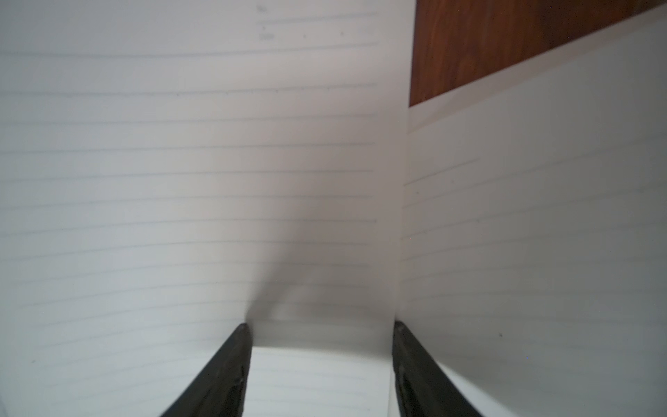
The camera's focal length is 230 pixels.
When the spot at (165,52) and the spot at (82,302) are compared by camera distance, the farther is the spot at (82,302).
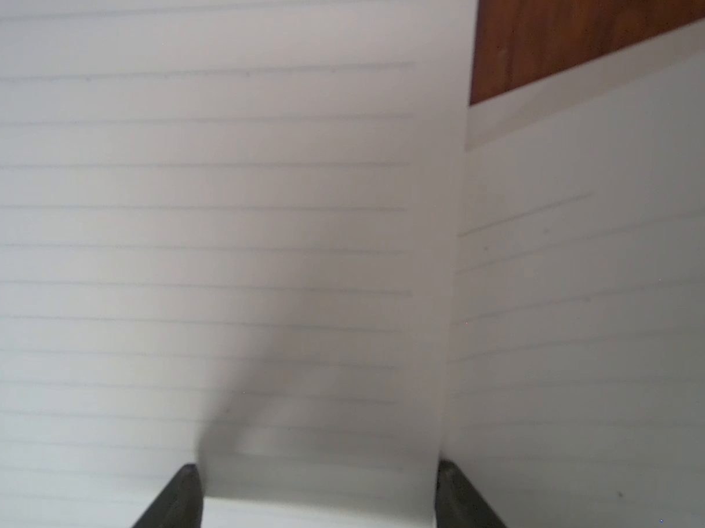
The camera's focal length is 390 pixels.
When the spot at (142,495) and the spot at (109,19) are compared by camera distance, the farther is the spot at (142,495).
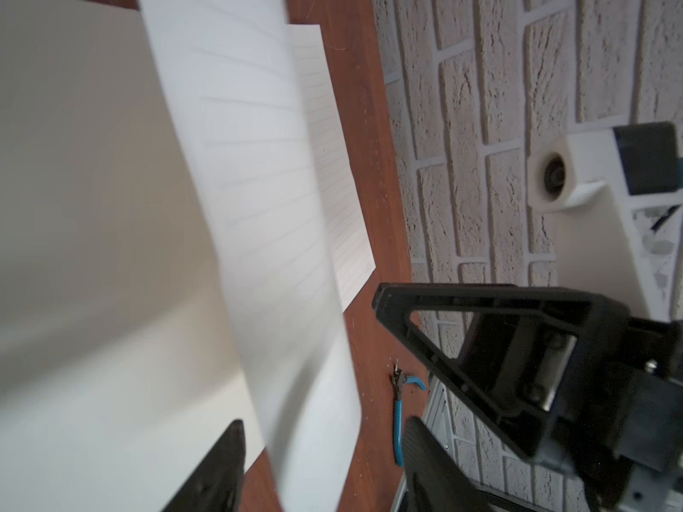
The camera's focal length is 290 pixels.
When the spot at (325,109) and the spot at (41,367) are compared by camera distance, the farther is the spot at (325,109).
